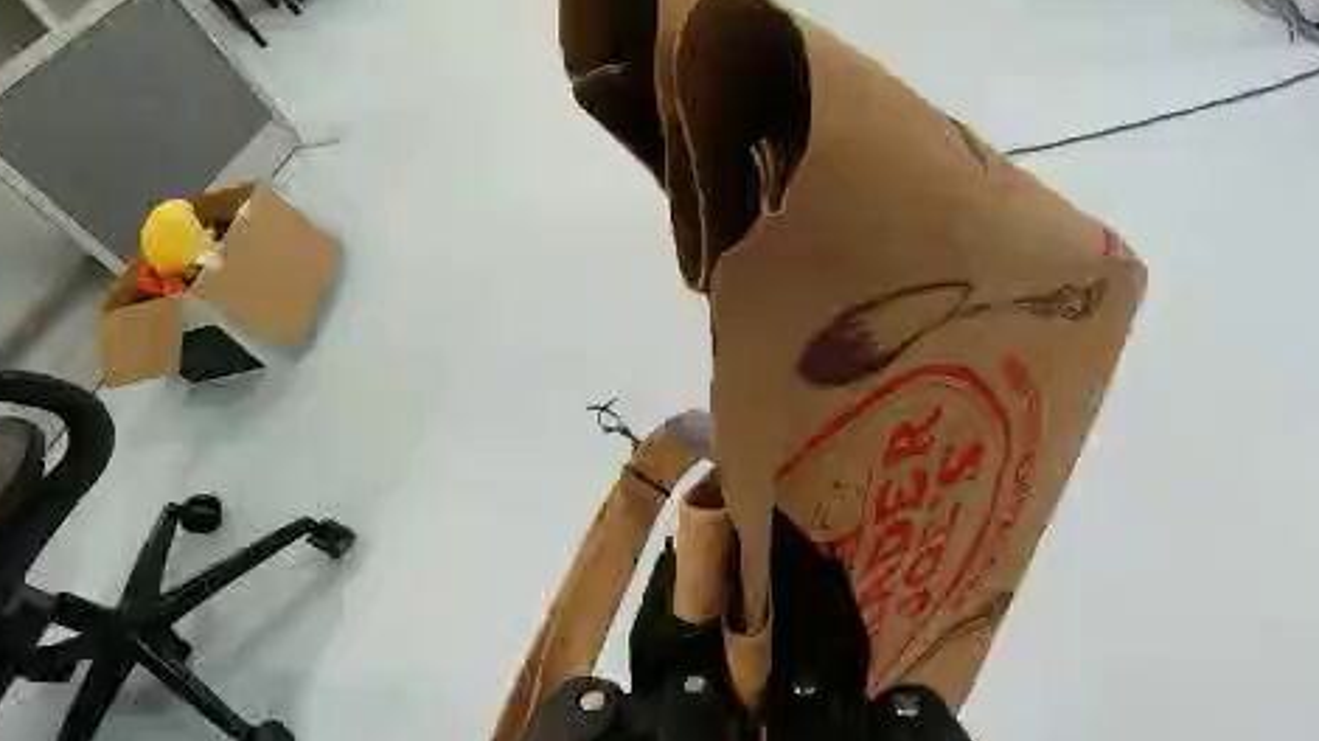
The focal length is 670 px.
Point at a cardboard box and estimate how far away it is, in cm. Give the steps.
Location: (268, 284)
Edge pixels: (142, 380), (302, 214)
Span in the image = √((302 − 142)² + (380 − 214)²) = 231 px
True span ≈ 57.1 cm
Distance from the camera = focal length × true span ÷ span in the image = 670 × 57.1 ÷ 231 = 165.6 cm
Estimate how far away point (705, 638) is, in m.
0.137
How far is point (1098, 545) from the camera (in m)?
1.011
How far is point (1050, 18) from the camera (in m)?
1.953
